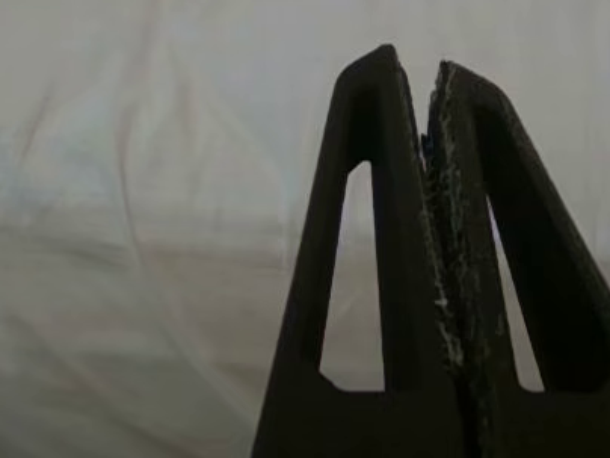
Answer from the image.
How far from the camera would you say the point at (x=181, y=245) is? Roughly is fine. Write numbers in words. Three hundred seventy-one millimetres
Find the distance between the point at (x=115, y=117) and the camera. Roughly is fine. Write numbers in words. Three hundred eighty-seven millimetres
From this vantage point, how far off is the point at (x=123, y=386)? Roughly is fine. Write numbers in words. Four hundred eight millimetres
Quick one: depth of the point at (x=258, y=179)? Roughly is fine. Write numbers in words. Three hundred sixty-nine millimetres
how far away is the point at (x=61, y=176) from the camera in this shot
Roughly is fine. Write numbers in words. Three hundred eighty millimetres
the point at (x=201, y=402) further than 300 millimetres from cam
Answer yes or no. Yes
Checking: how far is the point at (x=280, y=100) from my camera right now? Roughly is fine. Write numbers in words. Three hundred eighty-three millimetres
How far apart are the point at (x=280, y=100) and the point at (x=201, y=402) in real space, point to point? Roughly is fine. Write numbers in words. One hundred twenty-six millimetres
